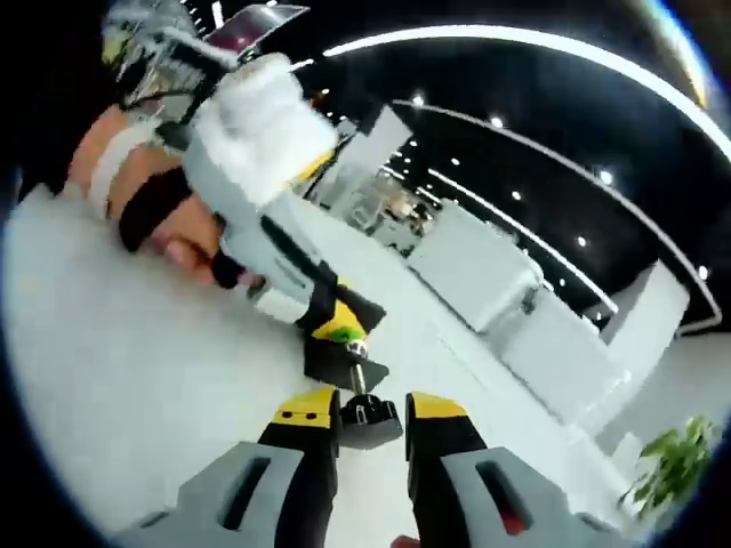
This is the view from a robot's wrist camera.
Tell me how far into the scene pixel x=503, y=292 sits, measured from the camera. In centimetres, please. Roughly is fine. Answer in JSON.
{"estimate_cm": 62}

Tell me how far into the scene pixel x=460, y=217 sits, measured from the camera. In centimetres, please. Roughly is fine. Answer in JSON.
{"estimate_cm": 73}

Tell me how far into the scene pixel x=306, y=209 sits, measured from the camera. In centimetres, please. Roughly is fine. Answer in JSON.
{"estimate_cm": 55}

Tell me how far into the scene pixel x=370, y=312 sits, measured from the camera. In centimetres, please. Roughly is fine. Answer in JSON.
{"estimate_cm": 19}

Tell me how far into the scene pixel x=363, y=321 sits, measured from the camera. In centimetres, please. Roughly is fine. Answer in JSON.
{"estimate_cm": 19}

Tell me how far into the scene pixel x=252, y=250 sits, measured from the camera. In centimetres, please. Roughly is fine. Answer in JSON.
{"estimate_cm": 12}

